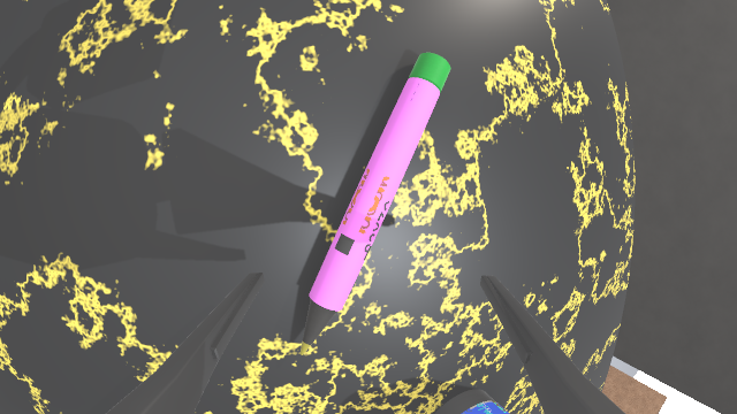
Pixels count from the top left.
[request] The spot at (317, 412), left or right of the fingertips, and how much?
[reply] Left 2.9 cm
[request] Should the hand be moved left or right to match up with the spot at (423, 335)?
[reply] Right
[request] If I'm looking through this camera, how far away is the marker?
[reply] 12.0 cm
